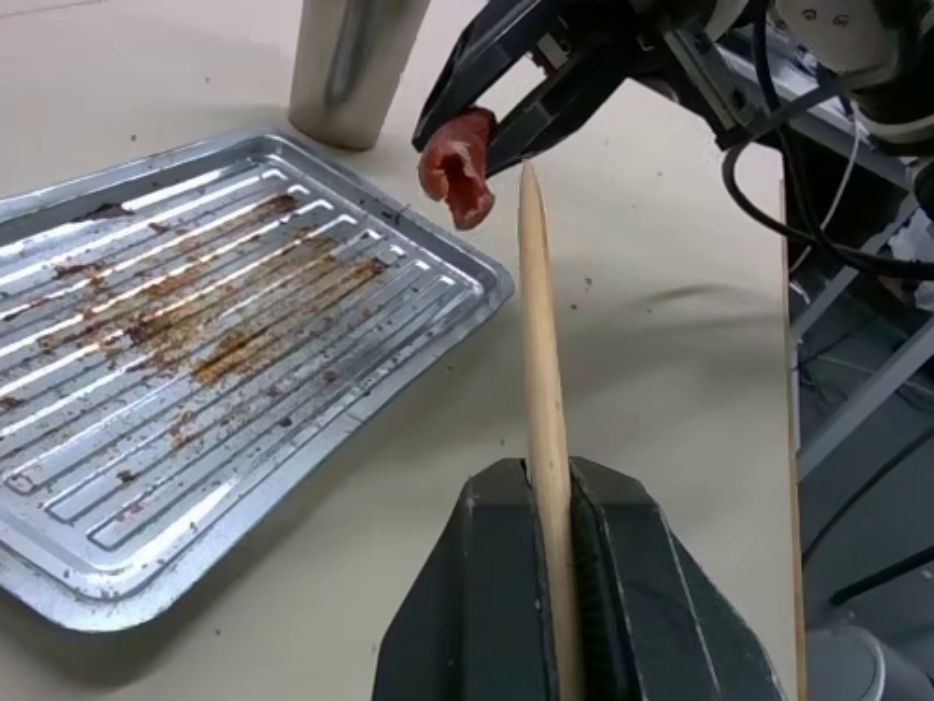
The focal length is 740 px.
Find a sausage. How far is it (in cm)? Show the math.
Location: (458, 171)
Opposite edges: (455, 226), (458, 114)
Span in pixels = √((458 - 455)² + (226 - 114)²) = 112 px
Physical span ≈ 2.9 cm
Depth = focal length · physical span / span in pixels = 740 · 2.9 / 112 = 19.2 cm
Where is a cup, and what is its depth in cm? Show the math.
Location: (344, 60)
Opposite edges: (295, 53), (404, 68)
Span in pixels = √((404 - 295)² + (68 - 53)²) = 110 px
Physical span ≈ 5.2 cm
Depth = focal length · physical span / span in pixels = 740 · 5.2 / 110 = 35.0 cm
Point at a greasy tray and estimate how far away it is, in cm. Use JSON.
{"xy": [174, 339], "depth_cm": 23.5}
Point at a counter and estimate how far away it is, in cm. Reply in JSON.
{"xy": [266, 677], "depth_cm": 17.5}
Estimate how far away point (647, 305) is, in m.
0.380
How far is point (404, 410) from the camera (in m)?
0.257
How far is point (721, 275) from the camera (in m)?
0.434
